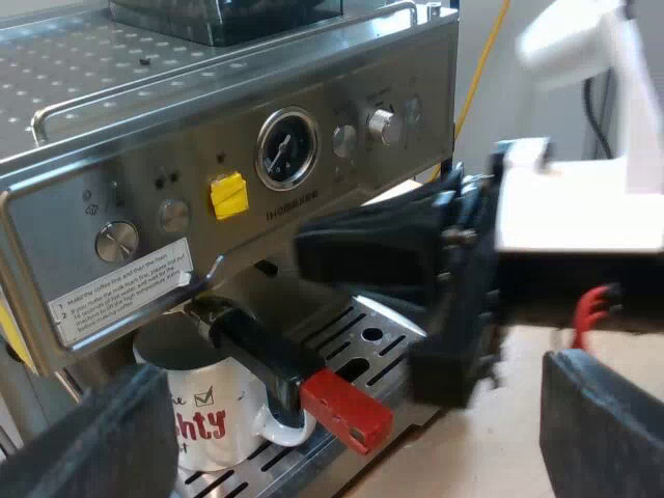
Tell me the distance from the camera to the espresso machine at pixel x=135, y=176. Report lengths in inches. Just the number. 11.0
quick check: point x=538, y=283 or the red-ended handle at pixel x=280, y=363 closer to cam? point x=538, y=283
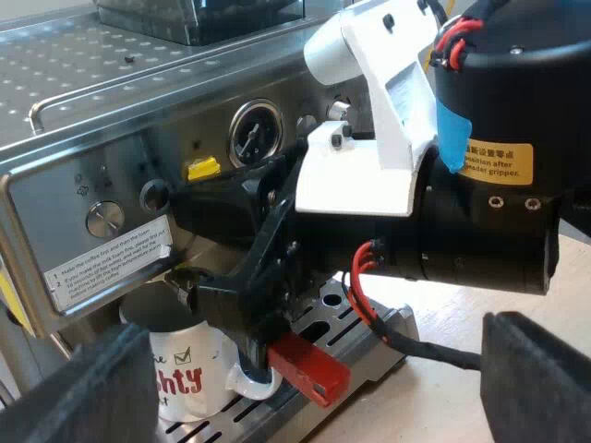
Tell me the distance from the camera to the dark bean hopper at pixel x=199, y=18. Report lengths in inches. Just the number. 14.0
quick check: the coffee machine at pixel x=83, y=120 or the mug at pixel x=189, y=374 closer to cam? coffee machine
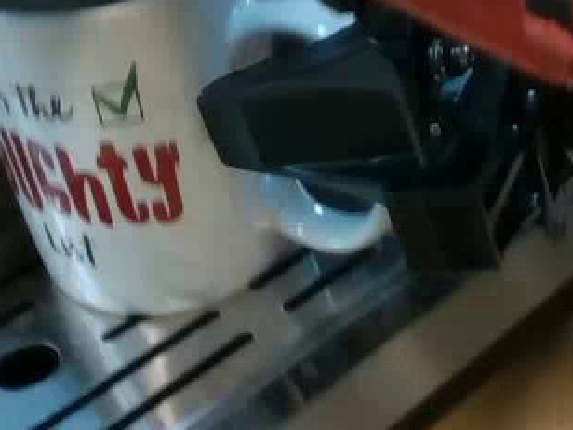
Tell me the distance from the camera to the white mug at pixel x=97, y=140. Report lengths in inches. Just the number. 11.6
quick check: the steel drip tray at pixel x=155, y=403 or point x=426, y=51 closer to cam? point x=426, y=51
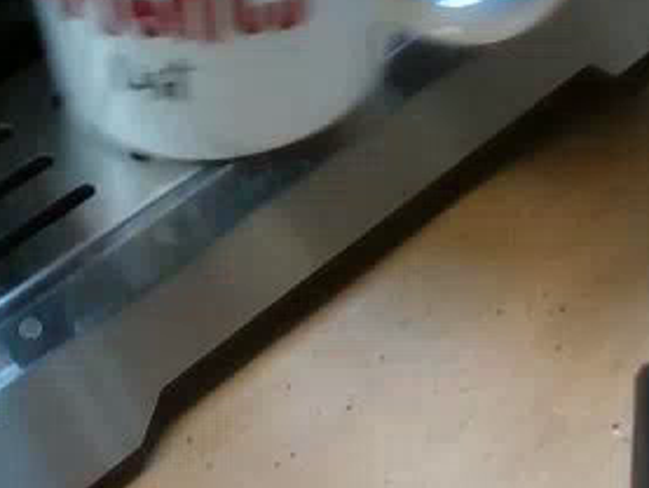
Tell me the distance from the camera to point x=219, y=428. Report lengths in inches. Just the number. 13.2
quick check: point x=364, y=118 or point x=29, y=404 closer to cam? point x=29, y=404
